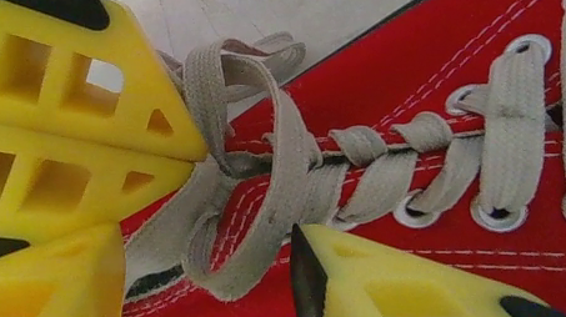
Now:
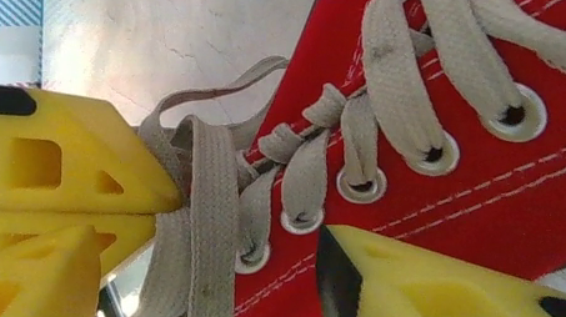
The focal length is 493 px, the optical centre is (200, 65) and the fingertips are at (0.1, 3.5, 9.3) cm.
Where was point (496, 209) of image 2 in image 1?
[530, 275]
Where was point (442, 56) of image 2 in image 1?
out of view
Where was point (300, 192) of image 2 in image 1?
[372, 200]
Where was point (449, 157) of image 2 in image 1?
[512, 221]
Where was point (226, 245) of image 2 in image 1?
[290, 218]
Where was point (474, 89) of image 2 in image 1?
out of view
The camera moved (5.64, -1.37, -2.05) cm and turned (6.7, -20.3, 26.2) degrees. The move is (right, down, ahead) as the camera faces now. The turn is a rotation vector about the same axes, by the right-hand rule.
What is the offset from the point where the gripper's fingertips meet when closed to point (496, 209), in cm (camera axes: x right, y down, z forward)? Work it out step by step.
Match in image 1: (530, 275)
Lens distortion: small
Without the rotation = (530, 275) rotated by (-6.7, 20.3, -26.2) degrees = (1037, 149)
Disparity in x = 1037 - 496 = 541 px
Pixels from centre = 1037 - 200 = 837 px
Depth = (focal length * move right - pixels from centre * move ahead) / disparity = (493 * 5.64 - 837 * (-2.05)) / 541 = (2780.52 - (-1715.85)) / 541 = 4496.37 / 541 = 8.3 cm
Right of the camera = (x - centre x) * depth / focal length = (496 - 200) * 8.3 / 493 = 5.0 cm
Down from the camera = (y - centre y) * depth / focal length = (209 - 65) * 8.3 / 493 = 2.4 cm
Offset = (right, down, depth) - fingertips = (5.0, 2.4, 8.3) - (0.1, 3.5, 9.3) = (4.9, -1.1, -1.0) cm
Between the fingers? maybe
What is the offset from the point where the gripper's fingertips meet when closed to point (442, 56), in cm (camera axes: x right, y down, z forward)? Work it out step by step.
Match in image 1: out of view, so can't triangulate
Estimated depth ≈ 8.2 cm
Right of the camera = (x - centre x) * depth / focal length = (442 - 200) * 8.2 / 493 = 4.0 cm
Down from the camera = (y - centre y) * depth / focal length = (56 - 65) * 8.2 / 493 = -0.1 cm
Offset = (right, down, depth) - fingertips = (4.0, -0.1, 8.2) - (0.1, 3.5, 9.3) = (3.9, -3.6, -1.1) cm
Between the fingers? no
